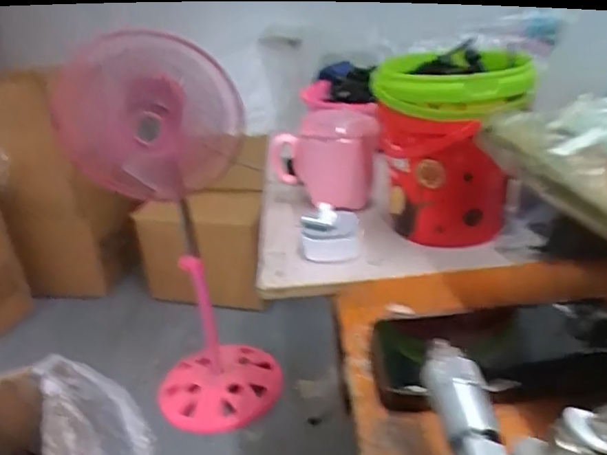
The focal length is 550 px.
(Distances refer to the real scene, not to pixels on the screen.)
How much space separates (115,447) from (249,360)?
2.178 feet

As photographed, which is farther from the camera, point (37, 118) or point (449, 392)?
point (37, 118)

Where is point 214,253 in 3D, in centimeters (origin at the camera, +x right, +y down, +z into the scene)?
(-26.7, 7.7, 164.1)

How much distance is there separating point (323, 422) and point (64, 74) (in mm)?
947

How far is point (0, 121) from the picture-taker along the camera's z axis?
1678 mm

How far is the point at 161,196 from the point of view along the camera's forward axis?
1.062m

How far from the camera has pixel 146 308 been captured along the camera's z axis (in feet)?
6.037

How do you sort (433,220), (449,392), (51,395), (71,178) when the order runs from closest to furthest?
(449,392) → (433,220) → (51,395) → (71,178)

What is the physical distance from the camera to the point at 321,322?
1.528 metres

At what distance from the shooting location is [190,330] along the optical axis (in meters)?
1.676

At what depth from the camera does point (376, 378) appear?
1.127 ft

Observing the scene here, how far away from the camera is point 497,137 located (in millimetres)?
356

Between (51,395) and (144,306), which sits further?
(144,306)

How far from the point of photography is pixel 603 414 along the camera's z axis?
16.4 cm

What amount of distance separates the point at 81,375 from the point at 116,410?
3.04 inches

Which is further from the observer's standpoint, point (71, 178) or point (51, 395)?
point (71, 178)

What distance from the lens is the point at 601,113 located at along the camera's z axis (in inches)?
12.03

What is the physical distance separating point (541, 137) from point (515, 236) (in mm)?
180

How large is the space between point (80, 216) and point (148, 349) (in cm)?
49.7

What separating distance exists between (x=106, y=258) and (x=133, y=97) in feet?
3.370

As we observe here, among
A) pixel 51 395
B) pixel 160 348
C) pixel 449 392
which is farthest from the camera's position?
pixel 160 348

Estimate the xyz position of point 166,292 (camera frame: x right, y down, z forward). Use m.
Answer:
(-0.443, 0.210, 1.769)

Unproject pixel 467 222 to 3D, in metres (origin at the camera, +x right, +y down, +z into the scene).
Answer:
(0.152, -0.005, 0.507)
